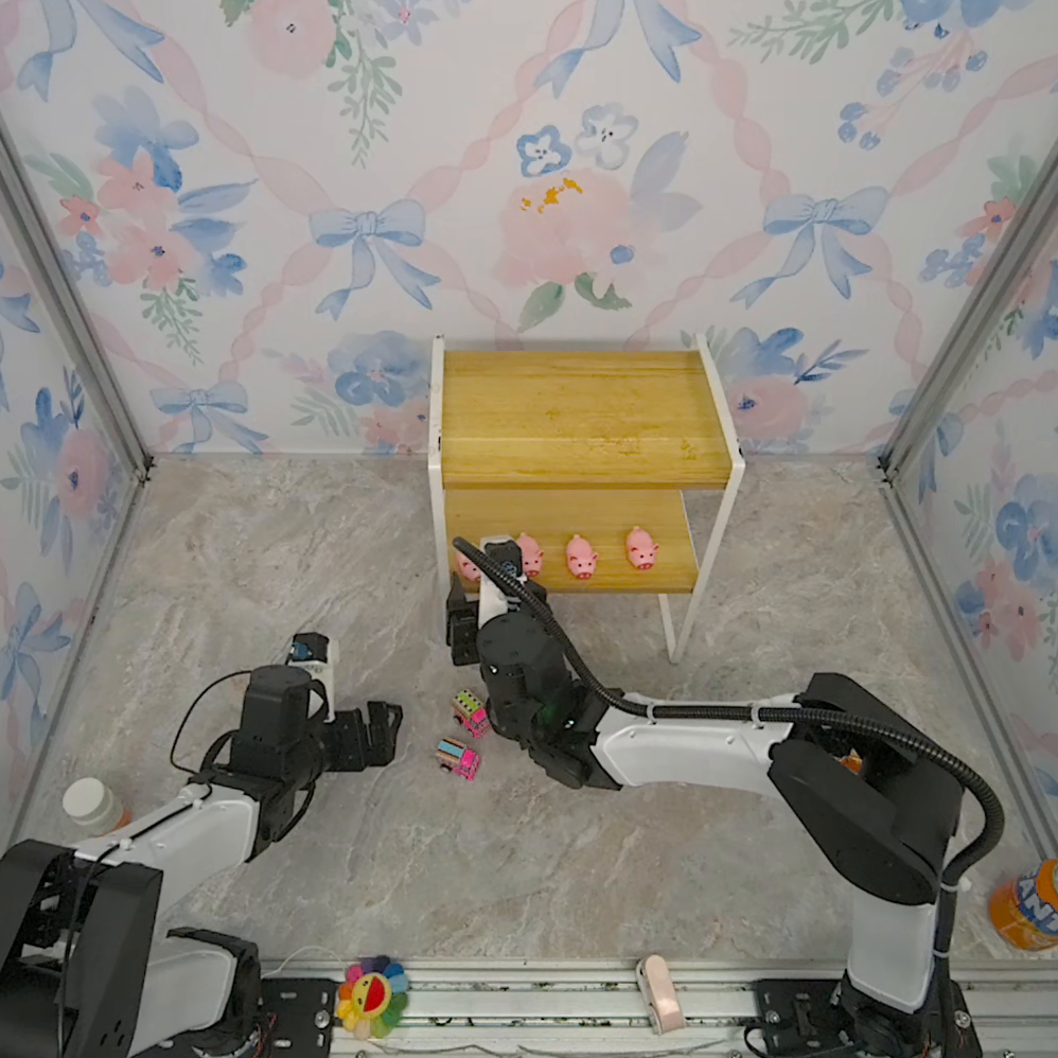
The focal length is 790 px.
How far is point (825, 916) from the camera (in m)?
0.818
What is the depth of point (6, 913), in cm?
44.4
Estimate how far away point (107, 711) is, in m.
0.963
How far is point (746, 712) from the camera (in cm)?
54.1
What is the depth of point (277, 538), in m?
1.133
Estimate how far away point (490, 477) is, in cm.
75.2
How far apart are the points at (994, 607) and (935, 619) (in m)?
0.070
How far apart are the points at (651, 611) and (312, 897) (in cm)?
54.4
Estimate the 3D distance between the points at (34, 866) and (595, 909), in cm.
56.5
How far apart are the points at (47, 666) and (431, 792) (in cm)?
52.7
